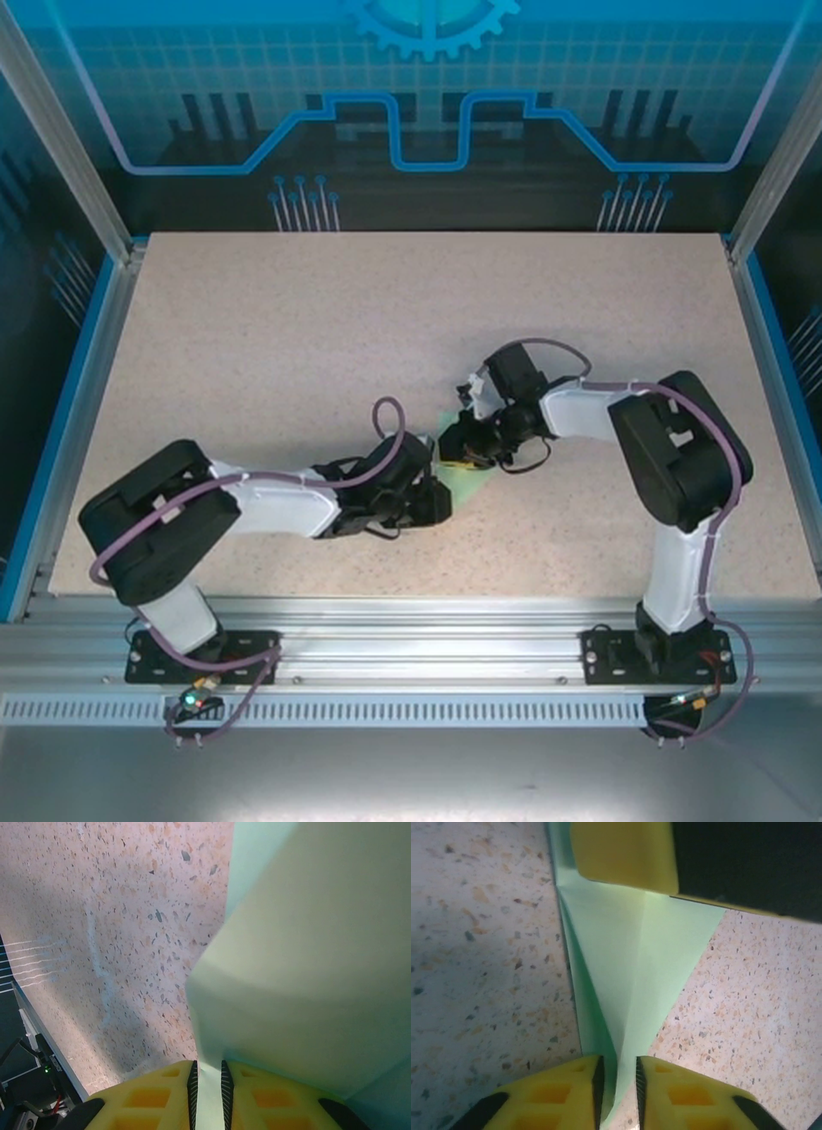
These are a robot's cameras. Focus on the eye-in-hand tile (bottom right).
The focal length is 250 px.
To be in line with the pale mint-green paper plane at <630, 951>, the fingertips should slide 0.4 centimeters to the right.
